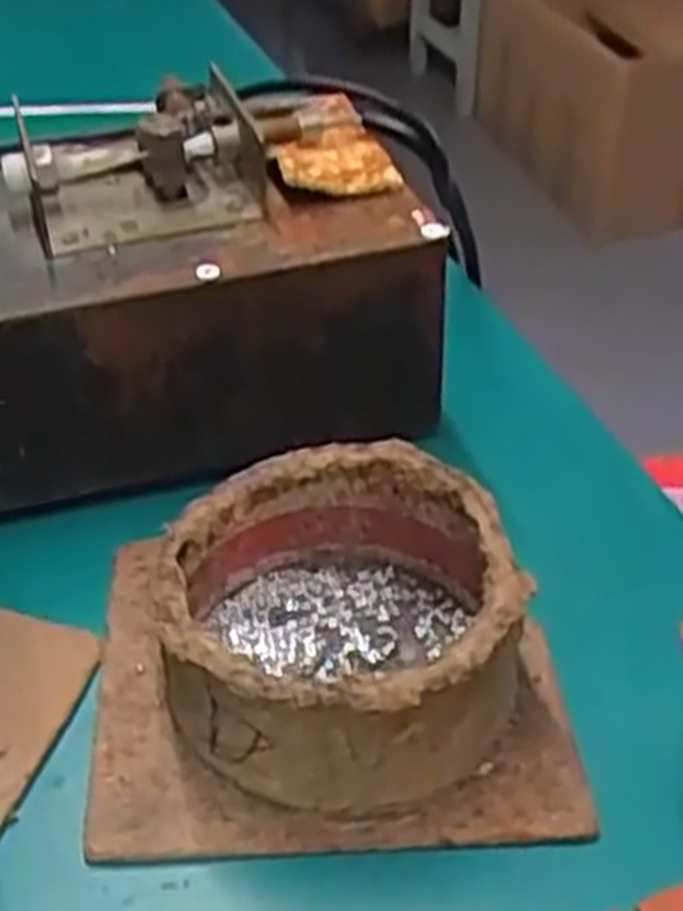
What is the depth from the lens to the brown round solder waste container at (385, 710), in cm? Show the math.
Edges: (153, 597), (529, 597)
Real span across the line of sight ≈ 8.8 cm
Span in the image = 529 - 153 = 376 px
Focal length ≈ 1180 px
Depth = focal length × real span / span in the image = 1180 × 8.8 / 376 = 27.6 cm
